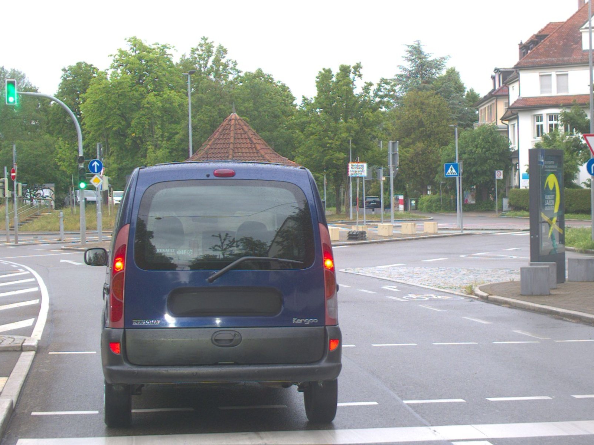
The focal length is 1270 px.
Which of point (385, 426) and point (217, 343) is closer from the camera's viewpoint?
point (217, 343)

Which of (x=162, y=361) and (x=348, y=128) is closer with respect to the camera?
(x=162, y=361)

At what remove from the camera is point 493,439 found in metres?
8.49

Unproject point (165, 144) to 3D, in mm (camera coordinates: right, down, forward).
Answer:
(-8079, -4756, 78208)

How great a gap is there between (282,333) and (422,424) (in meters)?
1.40

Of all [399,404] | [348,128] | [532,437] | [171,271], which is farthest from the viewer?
[348,128]

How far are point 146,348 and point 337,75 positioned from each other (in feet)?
222

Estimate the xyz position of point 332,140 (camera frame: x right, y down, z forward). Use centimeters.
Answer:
(215, -493, 7721)

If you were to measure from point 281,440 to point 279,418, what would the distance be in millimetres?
321

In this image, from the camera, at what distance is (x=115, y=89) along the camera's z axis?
3144 inches

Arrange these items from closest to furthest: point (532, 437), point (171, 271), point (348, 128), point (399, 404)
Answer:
point (171, 271), point (532, 437), point (399, 404), point (348, 128)

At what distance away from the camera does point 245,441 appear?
8.30 meters

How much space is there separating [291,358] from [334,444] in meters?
0.67

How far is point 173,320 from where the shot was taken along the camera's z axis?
799cm

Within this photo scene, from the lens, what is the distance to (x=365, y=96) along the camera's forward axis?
76.0 metres

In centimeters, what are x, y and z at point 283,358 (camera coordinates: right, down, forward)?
(-8, 86, 814)

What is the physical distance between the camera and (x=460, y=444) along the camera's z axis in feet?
27.0

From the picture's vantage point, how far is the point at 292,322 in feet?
26.5

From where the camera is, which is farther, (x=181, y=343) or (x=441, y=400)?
(x=441, y=400)

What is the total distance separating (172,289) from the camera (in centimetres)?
798

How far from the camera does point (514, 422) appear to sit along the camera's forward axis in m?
9.09

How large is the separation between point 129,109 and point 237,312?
72.9 metres

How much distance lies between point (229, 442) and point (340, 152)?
66827 millimetres
